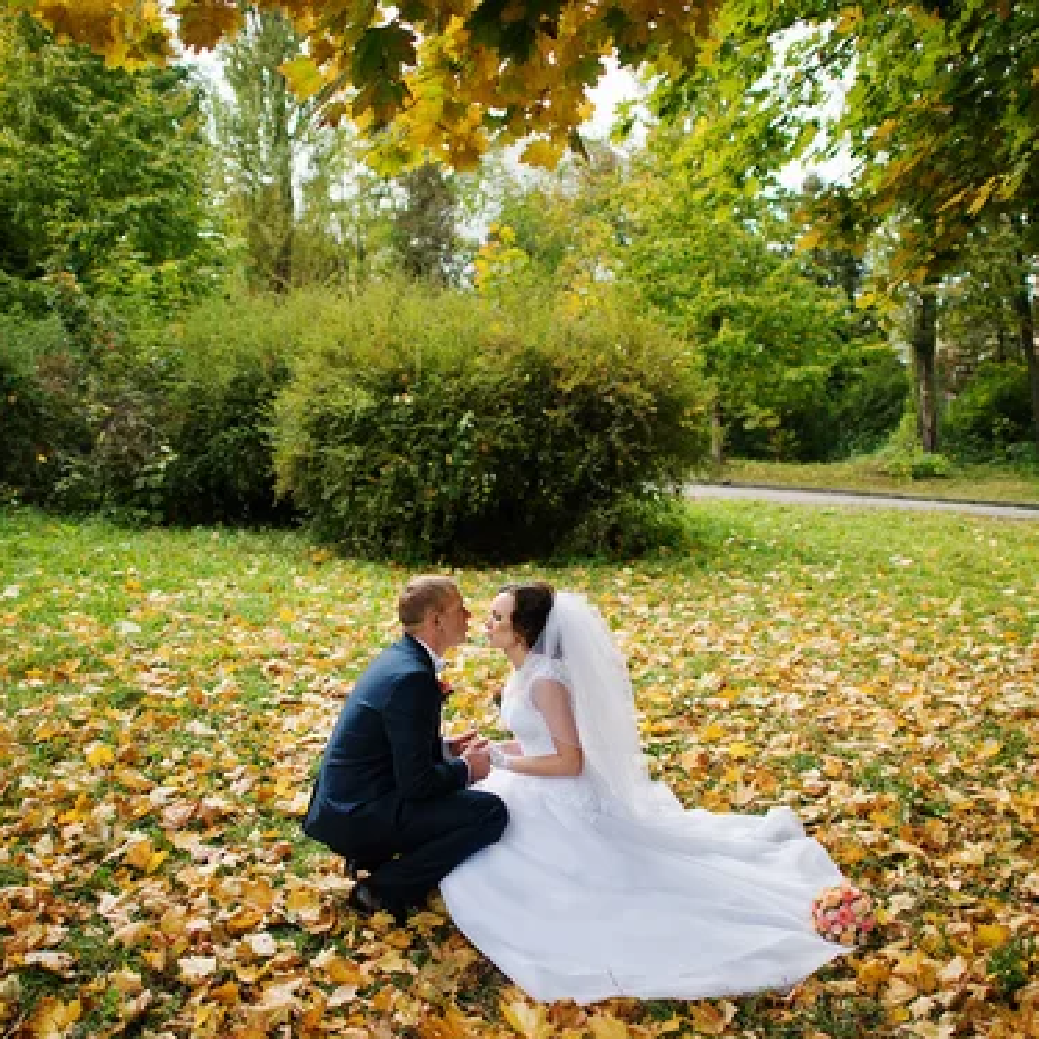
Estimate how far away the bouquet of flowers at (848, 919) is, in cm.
353.3
